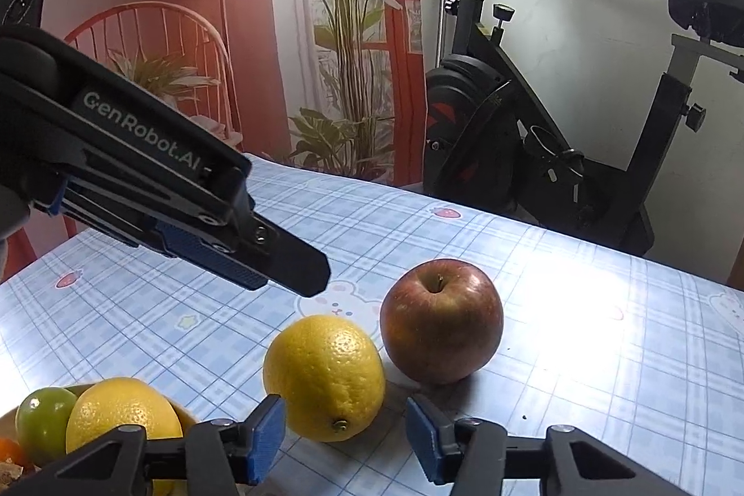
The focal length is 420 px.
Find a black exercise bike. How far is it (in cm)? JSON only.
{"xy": [610, 195], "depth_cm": 73.6}
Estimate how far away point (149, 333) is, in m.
0.276
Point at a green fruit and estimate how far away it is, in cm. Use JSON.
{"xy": [45, 415], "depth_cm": 15.9}
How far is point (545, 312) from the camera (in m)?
0.256
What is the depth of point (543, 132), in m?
0.690
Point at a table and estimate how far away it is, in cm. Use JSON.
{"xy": [628, 379], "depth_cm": 20.1}
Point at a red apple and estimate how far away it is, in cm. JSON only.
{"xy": [442, 321], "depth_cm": 18.6}
